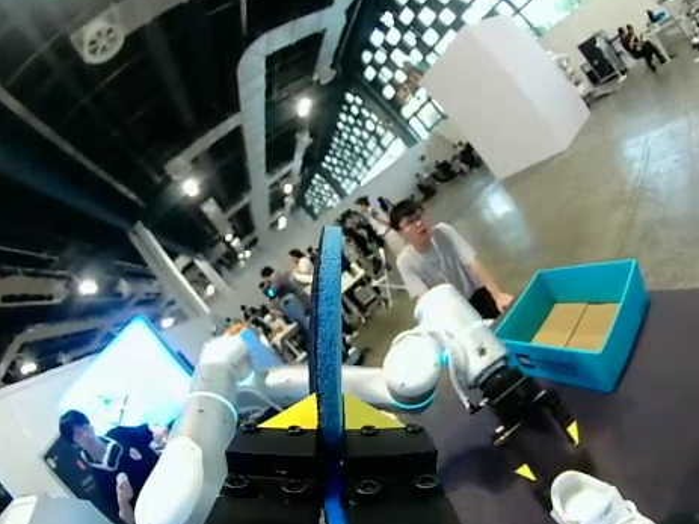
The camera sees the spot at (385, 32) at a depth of 582.0 cm.
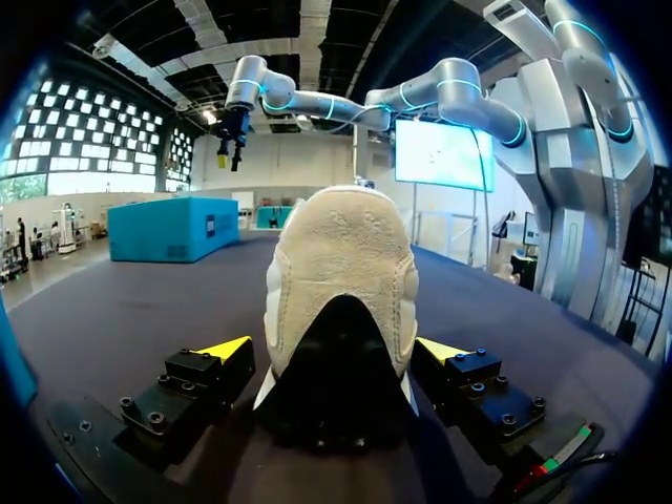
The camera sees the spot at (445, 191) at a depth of 322.8 cm.
